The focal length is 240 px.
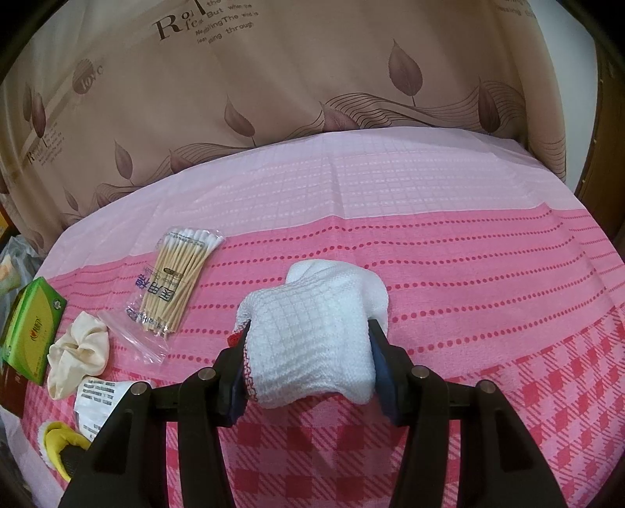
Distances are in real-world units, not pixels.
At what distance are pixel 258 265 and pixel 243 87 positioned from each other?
263 mm

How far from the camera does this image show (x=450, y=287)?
0.442 feet

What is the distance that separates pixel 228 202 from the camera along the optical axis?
9.78 inches

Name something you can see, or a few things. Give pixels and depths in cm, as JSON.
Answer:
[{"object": "folded white cloth", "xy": [309, 340], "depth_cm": 9.2}]

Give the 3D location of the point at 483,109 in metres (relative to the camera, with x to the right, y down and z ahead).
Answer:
(0.285, -0.259, 0.260)

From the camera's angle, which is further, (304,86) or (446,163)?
(304,86)

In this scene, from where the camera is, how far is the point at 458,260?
147 mm

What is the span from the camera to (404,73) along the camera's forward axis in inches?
9.80

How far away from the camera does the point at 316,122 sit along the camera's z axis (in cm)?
30.3

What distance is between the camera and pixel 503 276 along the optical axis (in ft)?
0.42

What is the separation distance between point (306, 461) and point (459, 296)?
12.7cm

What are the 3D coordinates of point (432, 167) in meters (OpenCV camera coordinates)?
(0.134, -0.108, 0.228)

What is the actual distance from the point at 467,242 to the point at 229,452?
0.21m

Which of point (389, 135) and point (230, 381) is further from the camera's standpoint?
point (389, 135)

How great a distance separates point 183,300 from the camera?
162mm

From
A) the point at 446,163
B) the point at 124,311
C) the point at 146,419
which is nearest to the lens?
the point at 146,419

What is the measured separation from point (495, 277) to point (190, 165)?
1.464 ft

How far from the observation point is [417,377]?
72 millimetres
